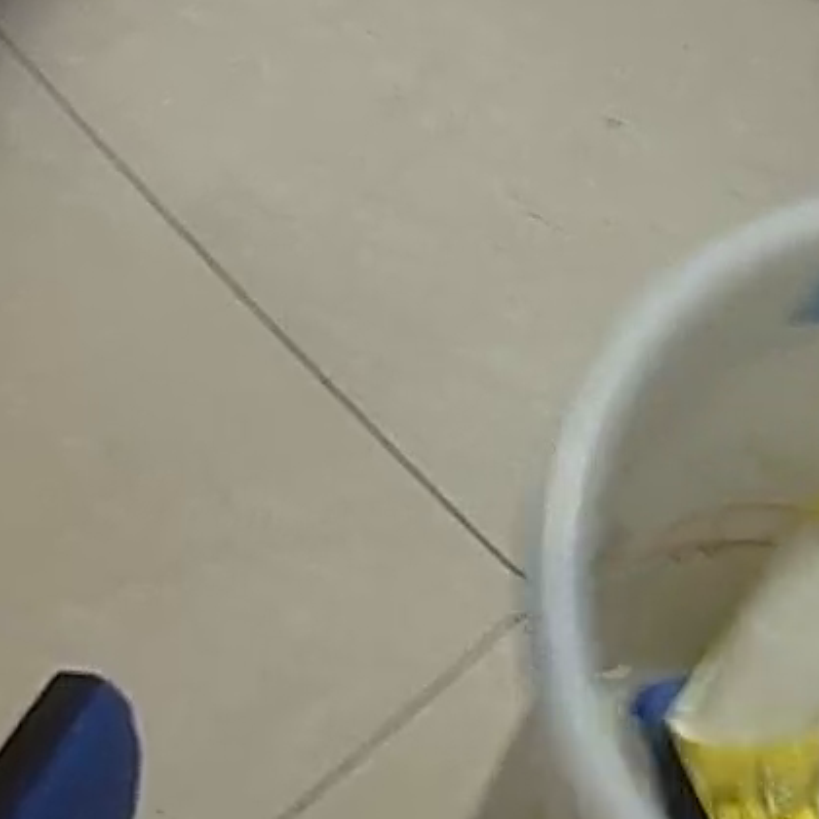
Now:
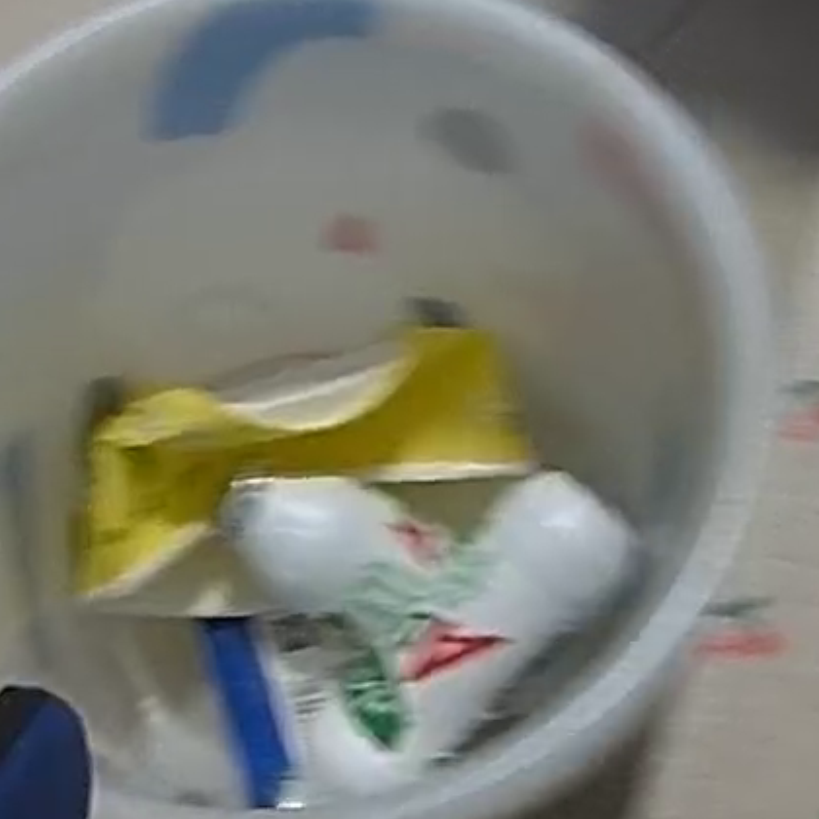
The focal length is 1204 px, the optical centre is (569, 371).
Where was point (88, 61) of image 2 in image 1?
[790, 253]
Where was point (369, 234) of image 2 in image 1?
out of view
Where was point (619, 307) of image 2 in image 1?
out of view
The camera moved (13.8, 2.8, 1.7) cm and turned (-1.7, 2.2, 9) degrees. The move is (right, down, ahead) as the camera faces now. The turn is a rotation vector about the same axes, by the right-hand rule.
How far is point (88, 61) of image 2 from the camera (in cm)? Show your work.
Match in image 1: (790, 253)
Lens distortion: too large to triangulate
Depth ≈ 24.2 cm
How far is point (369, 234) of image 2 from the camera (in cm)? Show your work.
Match in image 1: out of view, so can't triangulate
Depth ≈ 32.2 cm
